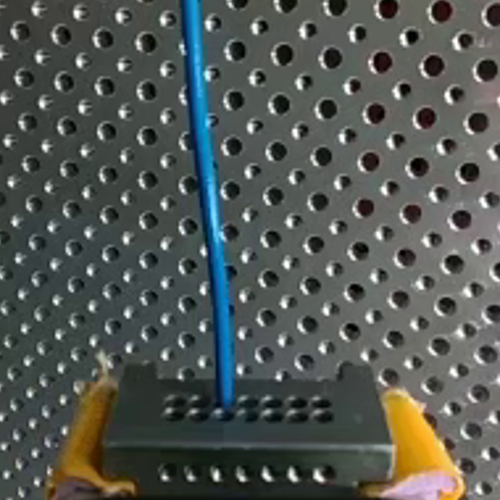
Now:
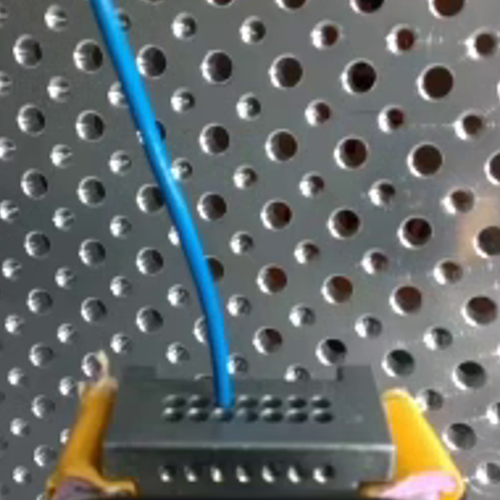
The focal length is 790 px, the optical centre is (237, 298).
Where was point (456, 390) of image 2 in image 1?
[488, 284]
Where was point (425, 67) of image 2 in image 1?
[474, 64]
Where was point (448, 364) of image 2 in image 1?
[483, 266]
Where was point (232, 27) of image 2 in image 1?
[340, 35]
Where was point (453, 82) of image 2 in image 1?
[493, 74]
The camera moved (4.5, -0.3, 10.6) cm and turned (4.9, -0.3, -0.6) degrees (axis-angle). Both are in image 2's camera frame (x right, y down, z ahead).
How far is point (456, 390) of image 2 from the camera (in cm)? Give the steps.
Same point in image 1: (488, 284)
Lens distortion: small
With the camera's turn undone = (488, 284) rotated by (-4.9, 0.3, 0.6) degrees = (493, 354)
Parallax in x = 493 − 456 = 37 px
Pixels from centre = 493 − 237 = 256 px
Depth = (focal length × move right − pixels from centre × move ahead) ÷ parallax = (790 × 4.5 − 256 × 10.6) ÷ 37 = (3555 − 2713.6) ÷ 37 = 841.4 ÷ 37 = 22.7 cm
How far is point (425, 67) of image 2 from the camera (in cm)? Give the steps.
Same point in image 1: (474, 64)
Lens distortion: small
With the camera's turn undone = (474, 64) rotated by (-4.9, 0.3, 0.6) degrees = (476, 138)
Parallax in y = 138 − 67 = 71 px
Pixels from centre = 138 − 298 = -160 px
Depth = (focal length × move down − pixels from centre × move ahead) ÷ parallax = (790 × (-0.3) − (-160) × 10.6) ÷ 71 = (-237 − (-1696)) ÷ 71 = 1459 ÷ 71 = 20.5 cm
